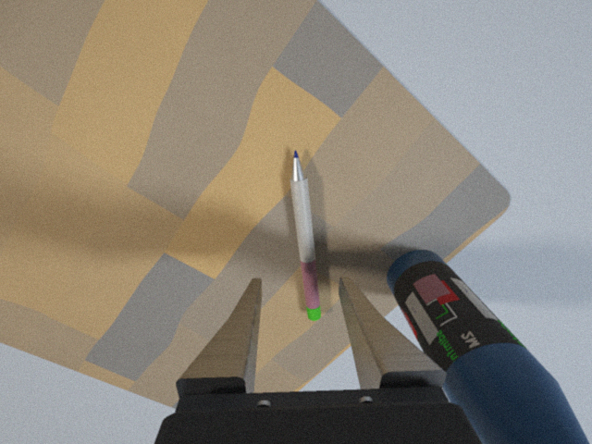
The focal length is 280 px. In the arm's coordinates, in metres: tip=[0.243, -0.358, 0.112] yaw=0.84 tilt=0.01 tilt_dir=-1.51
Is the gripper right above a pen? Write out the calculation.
Pen: pixel (305, 238)
Spot straight below the gripper: (298, 254)
Offset right in the picture ≈ 0.005 m
Offset up in the picture ≈ 0.019 m
Picture right, in the arm's axes = (cos(yaw), sin(yaw)) = (cos(0.84), sin(0.84)) = (0.667, 0.745)
Picture up, in the arm's axes = (-sin(yaw), cos(yaw)) = (-0.745, 0.667)
Move = offset right * picture right + offset up * picture up = 0.005 * (0.667, 0.745) + 0.019 * (-0.745, 0.667) = (-0.011, 0.016) m
Target = tip + move = (0.243, -0.358) + (-0.011, 0.016) = (0.232, -0.342) m
Length of the move = sqrt((-0.011)^2 + 0.016^2) = 0.019 m
Lined up (within 0.02 m)? 0.019 < 0.02, so yes
